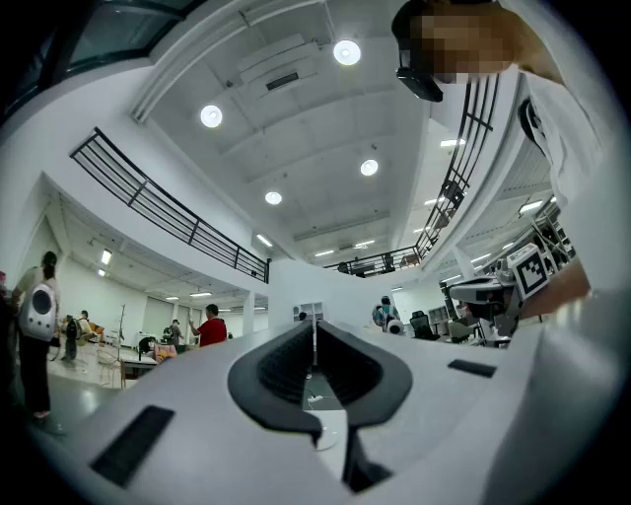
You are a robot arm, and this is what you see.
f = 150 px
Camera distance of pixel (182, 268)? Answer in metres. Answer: 2.708
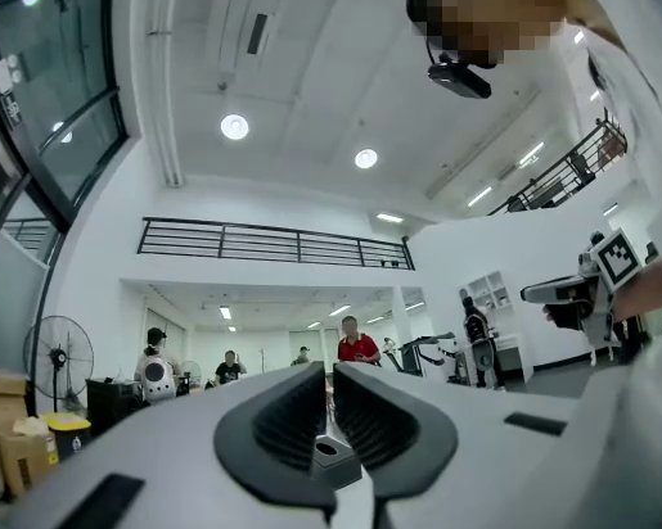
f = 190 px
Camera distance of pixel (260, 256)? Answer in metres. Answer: 3.698
